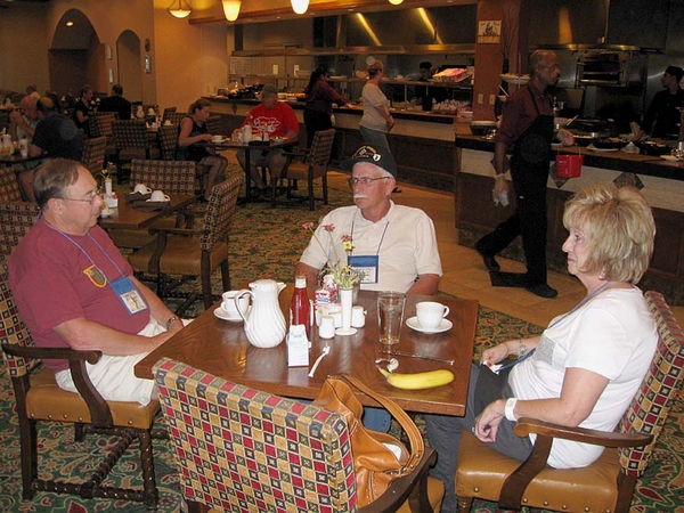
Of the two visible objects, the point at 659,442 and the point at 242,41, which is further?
the point at 242,41

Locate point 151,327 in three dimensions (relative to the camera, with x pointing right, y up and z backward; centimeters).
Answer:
(-78, -29, -279)

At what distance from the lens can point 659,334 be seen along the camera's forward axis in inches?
82.9

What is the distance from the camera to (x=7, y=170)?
5.71 m

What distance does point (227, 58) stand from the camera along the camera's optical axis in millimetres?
15602

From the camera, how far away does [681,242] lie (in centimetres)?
496

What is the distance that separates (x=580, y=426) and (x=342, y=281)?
909mm

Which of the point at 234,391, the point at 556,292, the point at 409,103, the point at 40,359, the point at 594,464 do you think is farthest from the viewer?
the point at 409,103

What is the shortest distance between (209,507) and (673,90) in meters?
8.05

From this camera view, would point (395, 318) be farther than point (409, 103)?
No

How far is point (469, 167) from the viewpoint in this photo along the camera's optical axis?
6562mm

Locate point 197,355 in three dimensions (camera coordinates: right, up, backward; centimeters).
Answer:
(-47, -32, -222)

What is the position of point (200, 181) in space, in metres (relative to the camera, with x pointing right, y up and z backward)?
(-1.96, 1.03, -9.39)

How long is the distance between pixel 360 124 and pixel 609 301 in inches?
299

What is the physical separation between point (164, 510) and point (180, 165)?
310cm

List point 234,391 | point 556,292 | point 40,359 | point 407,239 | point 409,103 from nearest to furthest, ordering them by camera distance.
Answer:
point 234,391, point 40,359, point 407,239, point 556,292, point 409,103

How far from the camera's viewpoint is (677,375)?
1919 mm

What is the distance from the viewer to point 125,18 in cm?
1522

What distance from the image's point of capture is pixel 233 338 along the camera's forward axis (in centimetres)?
236

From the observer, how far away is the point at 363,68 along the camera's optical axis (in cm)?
1290

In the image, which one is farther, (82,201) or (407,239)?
(407,239)

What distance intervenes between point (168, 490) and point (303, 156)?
6.12 metres

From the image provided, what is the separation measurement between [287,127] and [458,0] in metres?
3.05
